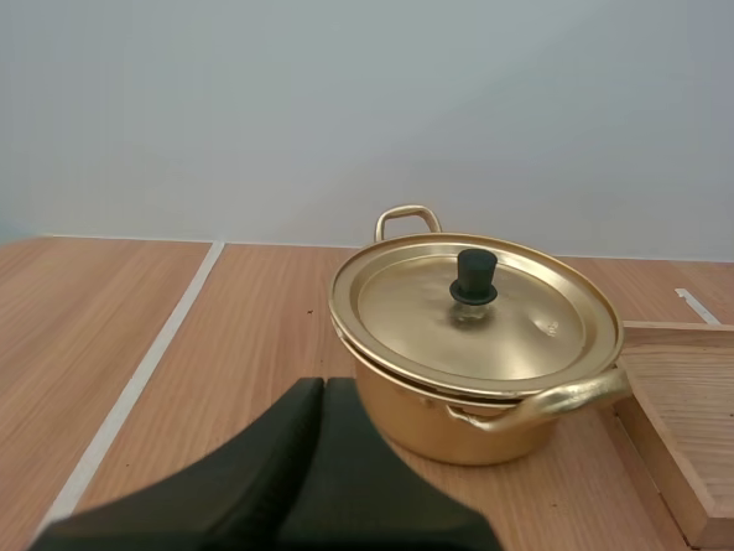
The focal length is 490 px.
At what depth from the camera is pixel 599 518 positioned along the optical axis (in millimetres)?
247

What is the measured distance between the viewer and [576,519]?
24.6 centimetres

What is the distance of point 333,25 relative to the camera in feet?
1.294

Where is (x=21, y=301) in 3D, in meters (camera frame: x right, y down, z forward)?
(-0.285, 0.021, 0.400)

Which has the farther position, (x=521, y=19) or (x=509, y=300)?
(x=521, y=19)

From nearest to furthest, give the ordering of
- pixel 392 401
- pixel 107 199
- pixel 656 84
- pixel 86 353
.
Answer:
pixel 392 401 → pixel 86 353 → pixel 656 84 → pixel 107 199

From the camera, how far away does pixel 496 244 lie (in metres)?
0.353

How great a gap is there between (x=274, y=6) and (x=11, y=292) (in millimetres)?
325

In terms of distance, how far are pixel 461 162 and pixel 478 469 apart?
283 mm

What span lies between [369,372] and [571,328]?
0.119 meters

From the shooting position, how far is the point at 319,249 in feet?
1.628

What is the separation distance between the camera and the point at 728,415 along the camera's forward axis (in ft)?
0.986

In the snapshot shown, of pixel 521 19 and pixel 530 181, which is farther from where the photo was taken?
pixel 530 181

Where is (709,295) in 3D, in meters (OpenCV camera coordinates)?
(0.321, 0.019, 0.442)

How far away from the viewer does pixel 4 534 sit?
234 millimetres

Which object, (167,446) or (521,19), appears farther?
(521,19)

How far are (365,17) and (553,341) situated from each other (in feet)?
0.975

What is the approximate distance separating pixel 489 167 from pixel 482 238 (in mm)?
127

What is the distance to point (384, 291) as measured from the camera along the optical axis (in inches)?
11.81

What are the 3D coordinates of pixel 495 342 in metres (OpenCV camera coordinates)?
(0.068, 0.035, 0.253)

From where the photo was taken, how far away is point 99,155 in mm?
455

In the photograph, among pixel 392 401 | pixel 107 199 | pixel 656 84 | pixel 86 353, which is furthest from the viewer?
pixel 107 199

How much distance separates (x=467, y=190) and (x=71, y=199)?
390 millimetres
